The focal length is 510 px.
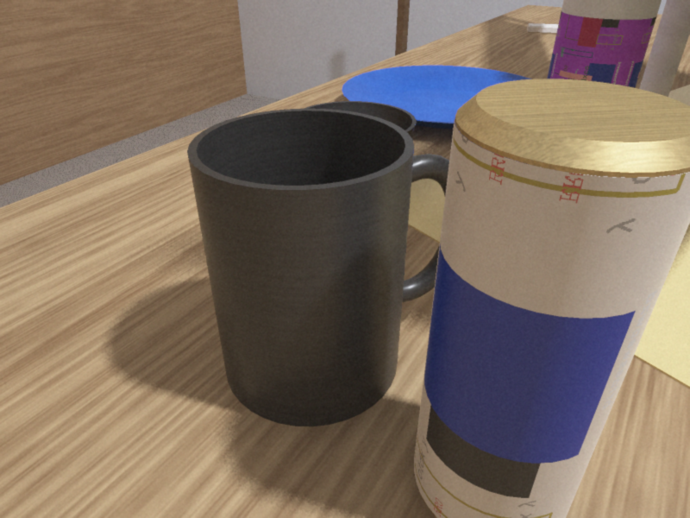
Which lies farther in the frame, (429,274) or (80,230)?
(80,230)

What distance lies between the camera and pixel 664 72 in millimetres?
470

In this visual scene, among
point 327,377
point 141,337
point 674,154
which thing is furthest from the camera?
point 141,337

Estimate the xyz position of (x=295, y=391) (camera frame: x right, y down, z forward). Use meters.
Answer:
(-0.019, 0.050, 0.192)

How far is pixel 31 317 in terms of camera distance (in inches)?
10.20

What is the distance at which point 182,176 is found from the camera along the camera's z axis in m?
0.404

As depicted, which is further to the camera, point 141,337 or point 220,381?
point 141,337

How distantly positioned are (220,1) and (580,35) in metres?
3.452

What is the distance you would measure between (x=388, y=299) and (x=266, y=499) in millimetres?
82

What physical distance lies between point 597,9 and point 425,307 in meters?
0.229

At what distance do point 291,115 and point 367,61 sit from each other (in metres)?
3.173

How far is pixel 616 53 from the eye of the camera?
0.337m

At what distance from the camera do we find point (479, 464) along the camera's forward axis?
0.141 m

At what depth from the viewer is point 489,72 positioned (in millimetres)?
614

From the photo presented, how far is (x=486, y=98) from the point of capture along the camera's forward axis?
0.373 ft

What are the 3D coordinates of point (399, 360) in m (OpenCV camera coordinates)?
(0.025, 0.046, 0.234)

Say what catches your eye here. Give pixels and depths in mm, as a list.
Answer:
- can (543, 286): 105 mm

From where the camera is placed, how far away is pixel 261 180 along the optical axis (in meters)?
0.219
